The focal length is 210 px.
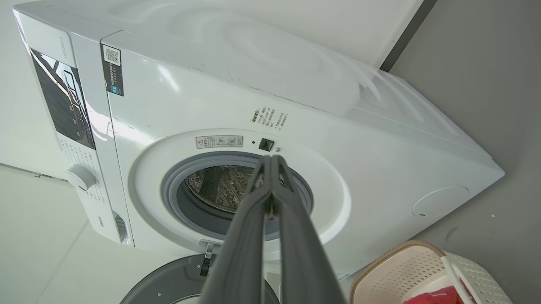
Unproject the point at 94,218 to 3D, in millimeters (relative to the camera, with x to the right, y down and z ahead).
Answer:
(-455, 181, 534)

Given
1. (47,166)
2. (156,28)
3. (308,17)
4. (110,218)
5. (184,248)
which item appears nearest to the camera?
(156,28)

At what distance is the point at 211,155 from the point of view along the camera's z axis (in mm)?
380

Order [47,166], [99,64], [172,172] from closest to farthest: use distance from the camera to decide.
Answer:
[99,64]
[172,172]
[47,166]

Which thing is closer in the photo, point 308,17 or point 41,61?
point 41,61

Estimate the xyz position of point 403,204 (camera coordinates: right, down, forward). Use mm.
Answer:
(283, 115, 430)

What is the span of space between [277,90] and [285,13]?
1.918 feet

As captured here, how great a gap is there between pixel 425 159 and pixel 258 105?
29.9 cm

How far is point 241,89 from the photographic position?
0.902ft

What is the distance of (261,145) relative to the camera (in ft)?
1.182

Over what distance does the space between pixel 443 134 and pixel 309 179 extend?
28.3 cm

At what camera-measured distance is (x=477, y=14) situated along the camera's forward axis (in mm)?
524

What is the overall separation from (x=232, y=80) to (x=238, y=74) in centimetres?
2.1

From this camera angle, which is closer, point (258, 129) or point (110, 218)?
point (258, 129)

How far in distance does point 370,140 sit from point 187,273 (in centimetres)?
56.0

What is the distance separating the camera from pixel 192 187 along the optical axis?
59.0 centimetres

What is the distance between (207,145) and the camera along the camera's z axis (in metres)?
0.364

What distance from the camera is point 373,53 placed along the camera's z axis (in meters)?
0.795

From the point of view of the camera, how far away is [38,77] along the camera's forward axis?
0.943ft

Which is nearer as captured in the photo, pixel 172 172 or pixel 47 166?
pixel 172 172

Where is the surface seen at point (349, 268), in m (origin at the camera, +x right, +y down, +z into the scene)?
(0.264, 0.388, 0.667)

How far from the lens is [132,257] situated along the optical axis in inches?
40.53

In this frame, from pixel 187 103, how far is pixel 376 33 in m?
0.774
